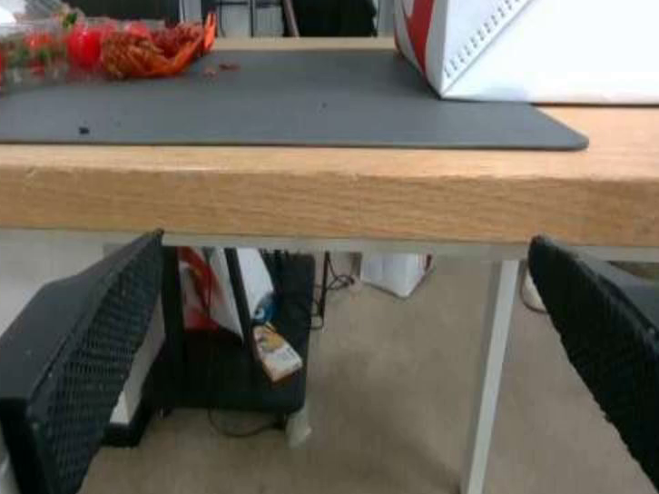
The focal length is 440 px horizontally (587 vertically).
* **farther of the point at (441, 83) and the point at (525, 307):** point at (525, 307)
* **range the point at (441, 83) to the point at (335, 19) (millimetres):** 2556
* **farther target (the point at (455, 413), the point at (534, 76)):** point at (455, 413)
* **distance from camera to the point at (335, 19) (millimetres):** 2639
* **distance camera to the point at (600, 199) (millimetres):** 167
* **the point at (66, 441) range from camera (millimetres):** 73
